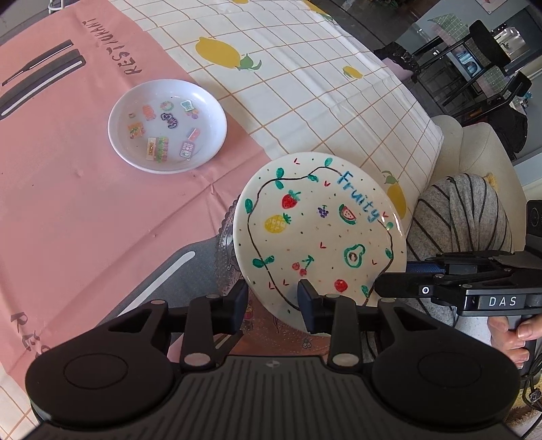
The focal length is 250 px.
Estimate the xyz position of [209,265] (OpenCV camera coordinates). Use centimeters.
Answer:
(-4.4, 2.7, 17.4)

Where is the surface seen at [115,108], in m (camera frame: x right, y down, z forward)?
(-0.123, -0.092, 0.155)

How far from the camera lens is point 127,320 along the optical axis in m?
0.074

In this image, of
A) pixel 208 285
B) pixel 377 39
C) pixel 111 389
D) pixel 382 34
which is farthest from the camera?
pixel 382 34

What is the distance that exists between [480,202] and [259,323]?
0.277 meters

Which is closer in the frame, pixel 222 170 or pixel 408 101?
pixel 222 170

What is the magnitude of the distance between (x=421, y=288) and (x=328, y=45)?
1.299 feet

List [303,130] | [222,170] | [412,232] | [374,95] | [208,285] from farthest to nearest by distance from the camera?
[374,95] > [412,232] > [303,130] > [222,170] > [208,285]

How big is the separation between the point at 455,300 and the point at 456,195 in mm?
179

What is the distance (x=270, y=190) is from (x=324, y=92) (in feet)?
0.623

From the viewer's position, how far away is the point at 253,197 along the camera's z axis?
17.5 cm

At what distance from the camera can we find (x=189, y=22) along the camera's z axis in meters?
0.235

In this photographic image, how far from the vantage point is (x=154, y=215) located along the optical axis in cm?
16.8

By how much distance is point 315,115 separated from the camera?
0.869ft

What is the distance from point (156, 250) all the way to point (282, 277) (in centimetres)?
8.8

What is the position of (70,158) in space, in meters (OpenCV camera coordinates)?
(-0.159, -0.054, 0.148)

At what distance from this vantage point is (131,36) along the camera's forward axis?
196 mm

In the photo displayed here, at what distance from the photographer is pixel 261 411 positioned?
43mm

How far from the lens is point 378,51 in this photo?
108.9cm

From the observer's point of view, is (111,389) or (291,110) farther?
(291,110)

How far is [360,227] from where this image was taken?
0.201 m

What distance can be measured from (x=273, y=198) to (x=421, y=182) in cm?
26.7

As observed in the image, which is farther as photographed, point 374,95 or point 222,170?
point 374,95
